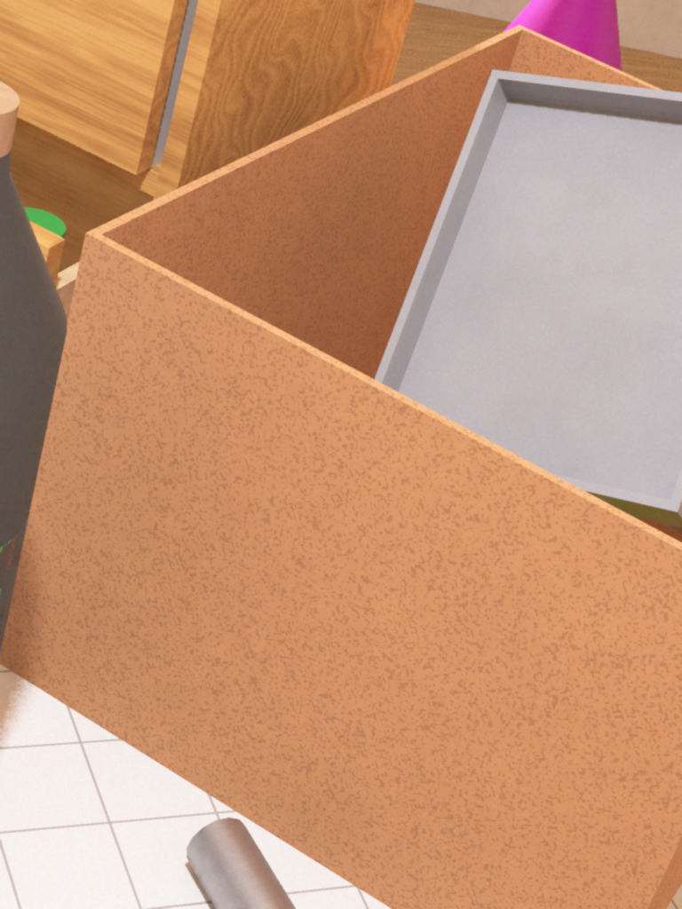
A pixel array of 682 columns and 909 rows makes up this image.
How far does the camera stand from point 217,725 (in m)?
0.81

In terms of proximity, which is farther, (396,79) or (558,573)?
(396,79)

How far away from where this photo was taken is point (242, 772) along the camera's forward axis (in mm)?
817

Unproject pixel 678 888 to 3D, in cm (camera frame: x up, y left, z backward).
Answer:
(-18.9, -14.7, -85.1)

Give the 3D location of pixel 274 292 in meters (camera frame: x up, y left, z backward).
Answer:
(0.077, 0.032, -0.931)

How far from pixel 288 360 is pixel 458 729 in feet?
0.52

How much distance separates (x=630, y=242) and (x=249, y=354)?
0.569 feet

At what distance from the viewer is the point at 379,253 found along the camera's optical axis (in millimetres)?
1031

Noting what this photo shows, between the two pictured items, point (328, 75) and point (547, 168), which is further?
point (328, 75)

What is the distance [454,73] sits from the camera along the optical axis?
3.281 ft

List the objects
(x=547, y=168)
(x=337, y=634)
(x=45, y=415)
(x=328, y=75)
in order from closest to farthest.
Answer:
1. (x=45, y=415)
2. (x=337, y=634)
3. (x=547, y=168)
4. (x=328, y=75)

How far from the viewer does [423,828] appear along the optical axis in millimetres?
779

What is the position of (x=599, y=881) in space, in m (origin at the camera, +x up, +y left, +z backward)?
(-0.163, -0.099, -0.744)

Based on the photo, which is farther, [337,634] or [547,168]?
[547,168]

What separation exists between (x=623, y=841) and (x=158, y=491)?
0.23 meters

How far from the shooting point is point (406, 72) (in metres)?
3.67

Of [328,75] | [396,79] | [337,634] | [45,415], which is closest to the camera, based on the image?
[45,415]

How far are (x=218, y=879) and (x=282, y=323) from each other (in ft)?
0.99

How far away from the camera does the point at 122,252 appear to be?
2.439 ft

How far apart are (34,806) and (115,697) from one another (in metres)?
0.06

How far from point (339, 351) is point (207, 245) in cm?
22.1

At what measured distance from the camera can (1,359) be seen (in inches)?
24.79

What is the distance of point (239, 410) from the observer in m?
0.74
